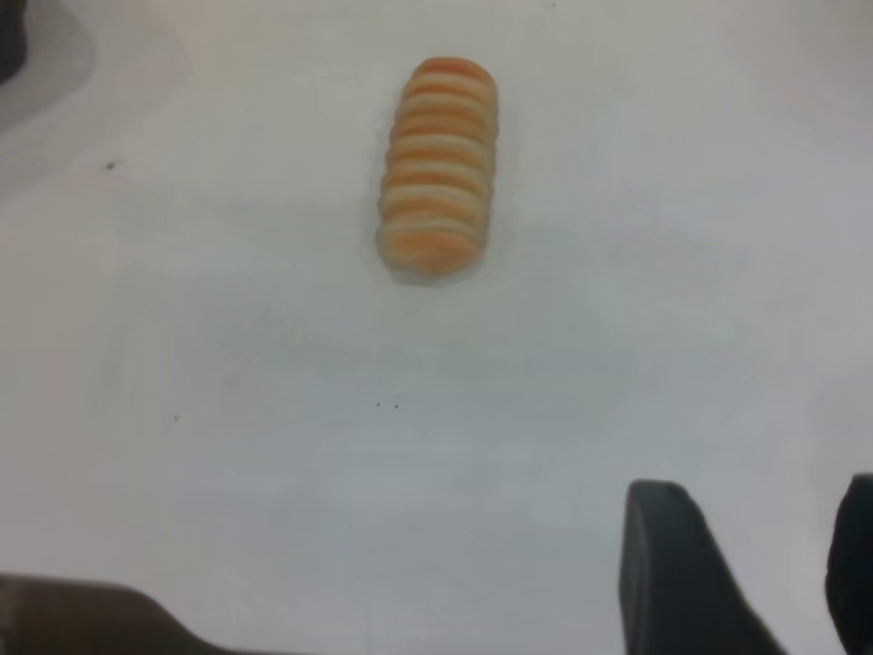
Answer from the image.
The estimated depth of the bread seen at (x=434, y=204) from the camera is 45 centimetres.
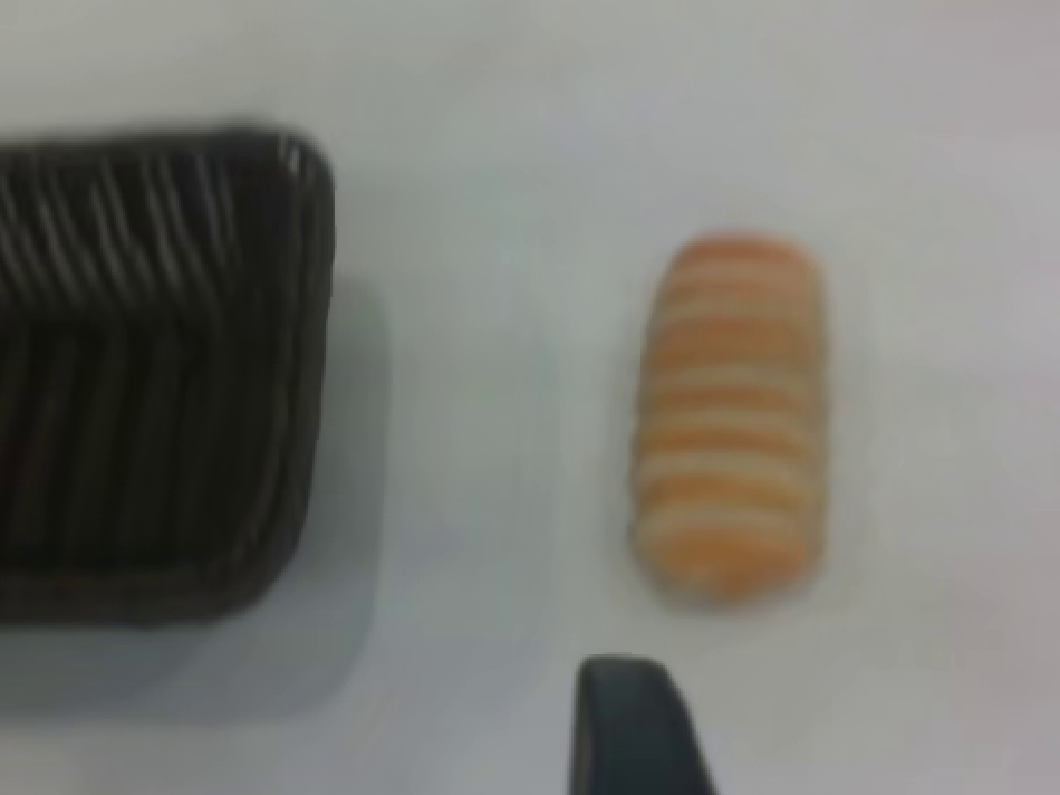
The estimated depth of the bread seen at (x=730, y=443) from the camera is 45 centimetres.
